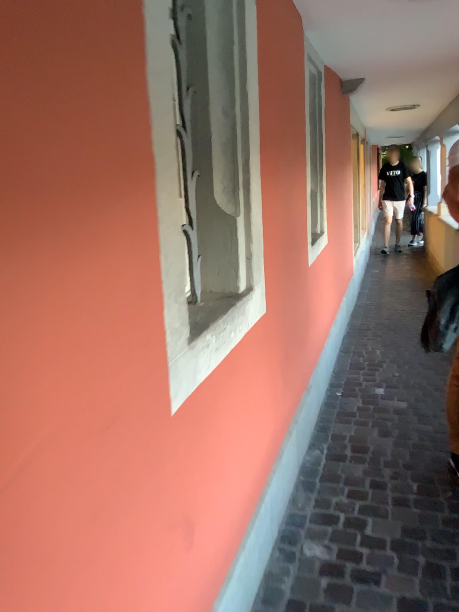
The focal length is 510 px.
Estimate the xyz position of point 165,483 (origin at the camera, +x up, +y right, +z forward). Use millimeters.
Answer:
(-387, -134, 1070)

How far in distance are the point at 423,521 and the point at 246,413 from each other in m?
0.90

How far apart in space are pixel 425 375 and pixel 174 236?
112 inches

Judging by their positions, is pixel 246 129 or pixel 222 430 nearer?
pixel 222 430

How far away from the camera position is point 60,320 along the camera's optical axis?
710 mm

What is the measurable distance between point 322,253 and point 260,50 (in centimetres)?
187

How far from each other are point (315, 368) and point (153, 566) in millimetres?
2140

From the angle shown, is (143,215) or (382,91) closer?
(143,215)

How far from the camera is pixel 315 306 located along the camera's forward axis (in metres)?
3.07

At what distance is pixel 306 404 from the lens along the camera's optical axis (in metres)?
2.75

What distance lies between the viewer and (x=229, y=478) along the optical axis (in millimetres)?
1517

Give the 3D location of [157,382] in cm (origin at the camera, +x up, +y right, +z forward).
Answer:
(-17, -14, 103)

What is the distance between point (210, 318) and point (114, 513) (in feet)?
2.18

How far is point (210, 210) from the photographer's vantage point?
5.46 feet

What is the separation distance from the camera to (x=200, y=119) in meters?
1.60

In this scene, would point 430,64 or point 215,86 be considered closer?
point 215,86

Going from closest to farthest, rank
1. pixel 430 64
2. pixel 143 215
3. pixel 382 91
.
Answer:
pixel 143 215
pixel 430 64
pixel 382 91

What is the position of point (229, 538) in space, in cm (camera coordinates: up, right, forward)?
(-70, 0, 150)

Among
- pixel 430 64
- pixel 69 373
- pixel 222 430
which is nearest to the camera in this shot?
pixel 69 373

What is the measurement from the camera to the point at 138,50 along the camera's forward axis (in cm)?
90

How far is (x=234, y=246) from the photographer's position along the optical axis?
1.67 metres

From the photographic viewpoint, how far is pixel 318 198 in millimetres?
3367

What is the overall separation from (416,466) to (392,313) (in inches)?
108
